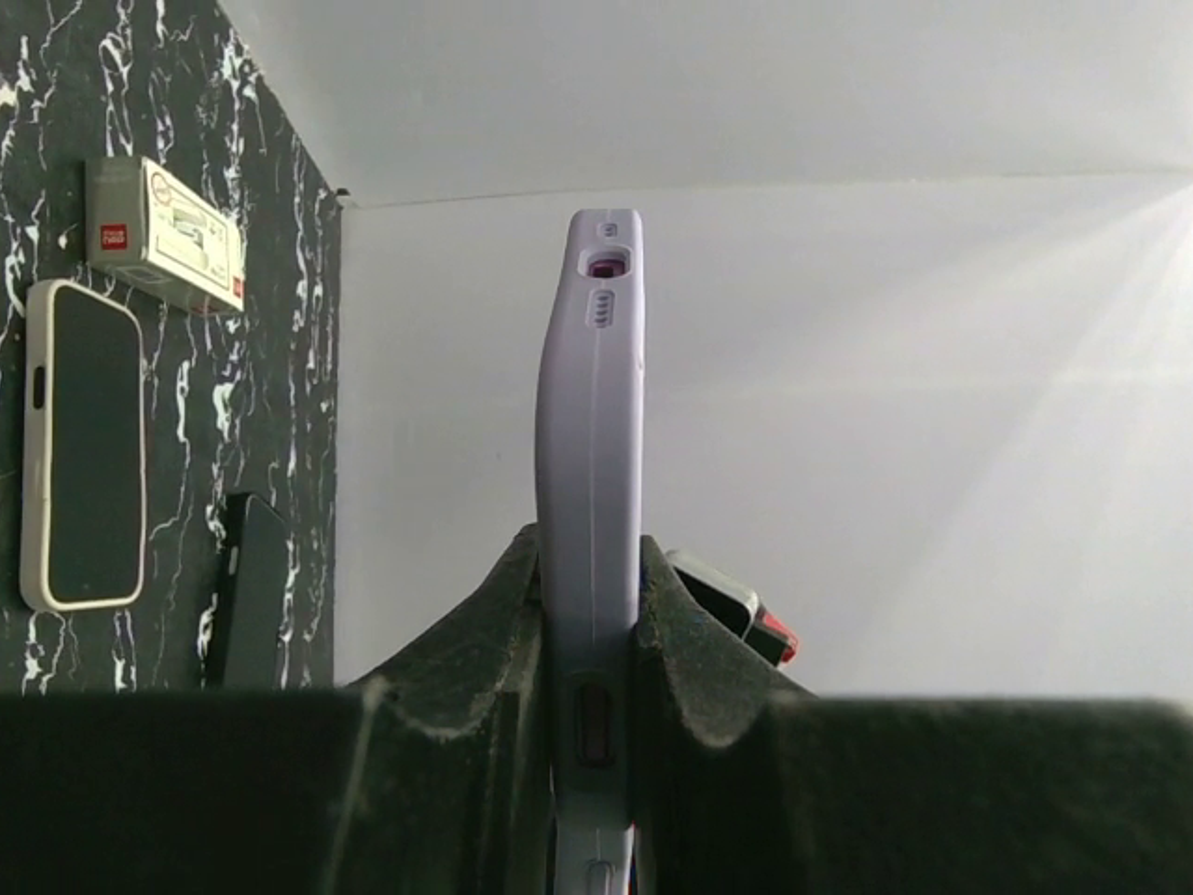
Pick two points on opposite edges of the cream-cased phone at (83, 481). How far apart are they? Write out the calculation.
Real size ≈ 15.3 cm
Edge pixels: (81, 609), (88, 287)
Size in pixels = √((88 − 81)² + (609 − 287)²) = 322 px
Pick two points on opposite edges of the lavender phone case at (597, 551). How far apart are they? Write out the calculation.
Real size ≈ 1.2 cm
Edge pixels: (538, 550), (639, 552)
Size in pixels = √((639 − 538)² + (552 − 550)²) = 101 px
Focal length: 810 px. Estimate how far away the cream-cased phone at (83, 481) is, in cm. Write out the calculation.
Distance from the camera = focal length × real size / size in pixels = 810 × 15.3 / 322 = 38.5 cm
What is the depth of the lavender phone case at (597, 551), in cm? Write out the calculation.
Distance from the camera = focal length × real size / size in pixels = 810 × 1.2 / 101 = 9.6 cm
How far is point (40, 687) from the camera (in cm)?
35.0
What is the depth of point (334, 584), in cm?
74.9
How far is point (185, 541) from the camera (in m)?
0.482
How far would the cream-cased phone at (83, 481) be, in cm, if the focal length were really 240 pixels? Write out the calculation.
Distance from the camera = focal length × real size / size in pixels = 240 × 15.3 / 322 = 11.4 cm
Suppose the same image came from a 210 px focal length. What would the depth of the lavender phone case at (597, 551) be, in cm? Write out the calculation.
Distance from the camera = focal length × real size / size in pixels = 210 × 1.2 / 101 = 2.5 cm
